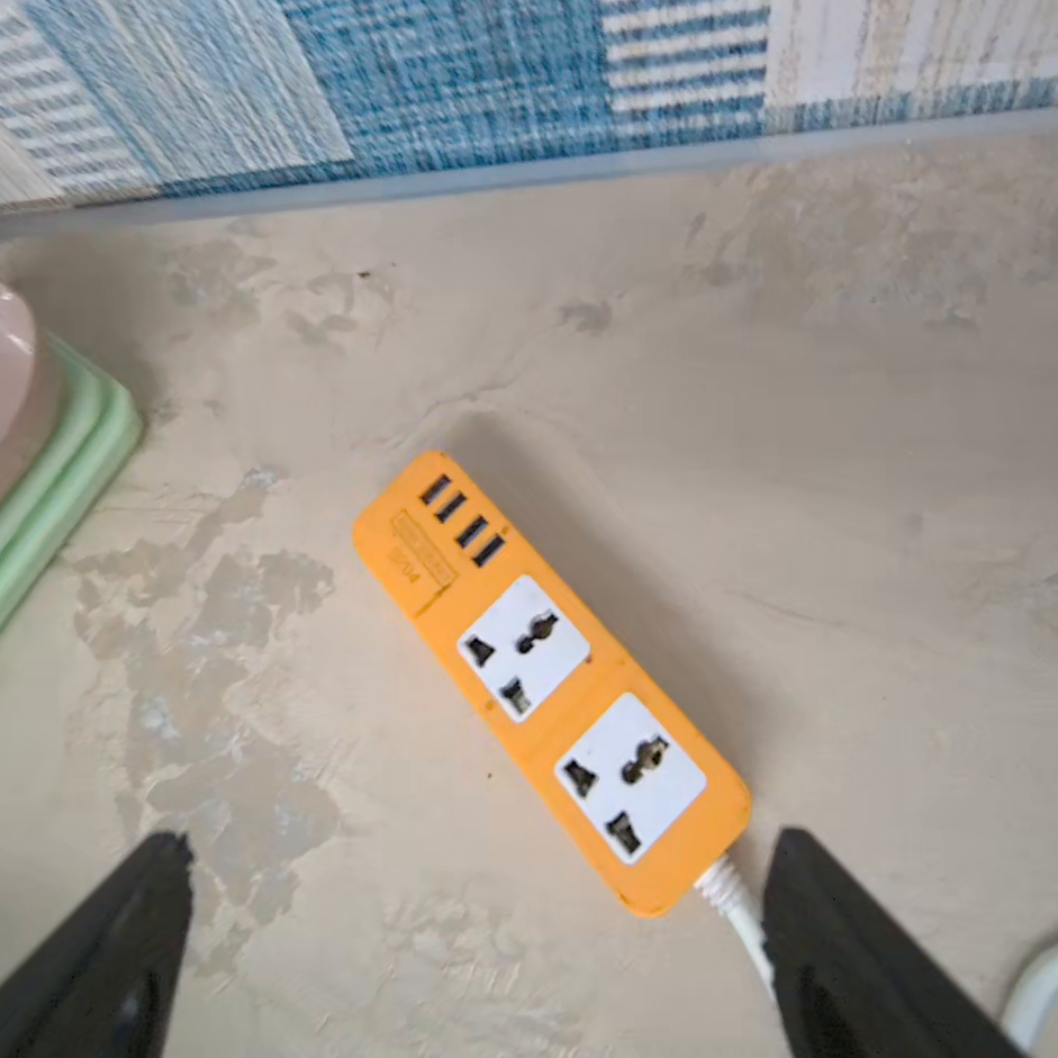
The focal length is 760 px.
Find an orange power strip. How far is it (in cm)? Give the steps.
Position in the image: (643, 790)
Edge pixels: (380, 498), (706, 868)
Size in pixels = √((706 - 380)² + (868 - 498)²) = 493 px
Actual size ≈ 15.9 cm
Depth = focal length × actual size / size in pixels = 760 × 15.9 / 493 = 24.5 cm
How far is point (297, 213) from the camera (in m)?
0.41
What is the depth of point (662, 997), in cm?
23.7
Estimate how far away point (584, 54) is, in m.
0.34
